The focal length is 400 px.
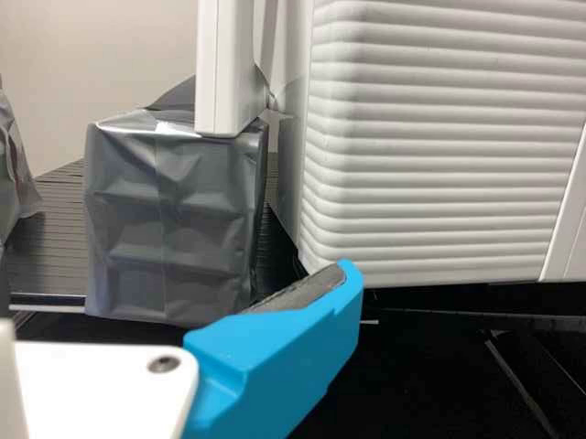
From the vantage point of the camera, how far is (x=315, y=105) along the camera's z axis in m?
0.189

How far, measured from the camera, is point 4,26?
0.682 metres

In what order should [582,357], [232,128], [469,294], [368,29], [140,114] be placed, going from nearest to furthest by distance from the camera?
[368,29] < [232,128] < [140,114] < [469,294] < [582,357]

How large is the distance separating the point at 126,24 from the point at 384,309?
64.7 cm

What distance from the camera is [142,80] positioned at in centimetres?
69.5

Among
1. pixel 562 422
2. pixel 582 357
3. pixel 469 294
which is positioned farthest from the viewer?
pixel 582 357

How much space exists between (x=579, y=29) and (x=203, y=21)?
0.161 meters

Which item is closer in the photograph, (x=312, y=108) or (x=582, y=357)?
(x=312, y=108)

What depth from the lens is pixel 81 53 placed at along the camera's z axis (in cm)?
68.6

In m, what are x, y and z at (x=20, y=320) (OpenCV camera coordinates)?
(-0.175, 0.065, 0.260)

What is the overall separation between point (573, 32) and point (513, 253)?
102 mm

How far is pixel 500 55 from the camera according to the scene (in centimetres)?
17.0

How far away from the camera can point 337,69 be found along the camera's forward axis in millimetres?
169

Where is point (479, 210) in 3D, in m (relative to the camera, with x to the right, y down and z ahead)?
(0.089, -0.005, 0.193)

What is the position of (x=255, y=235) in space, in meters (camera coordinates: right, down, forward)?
(-0.021, 0.008, 0.221)

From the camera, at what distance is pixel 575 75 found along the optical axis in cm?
17.6

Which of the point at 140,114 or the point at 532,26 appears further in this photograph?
the point at 140,114

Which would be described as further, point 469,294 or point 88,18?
point 88,18

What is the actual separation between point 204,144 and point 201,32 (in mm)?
49

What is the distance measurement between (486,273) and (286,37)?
18.3 cm

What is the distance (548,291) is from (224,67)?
263mm

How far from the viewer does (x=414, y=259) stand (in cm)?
19.8

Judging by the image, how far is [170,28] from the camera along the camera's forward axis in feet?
2.186
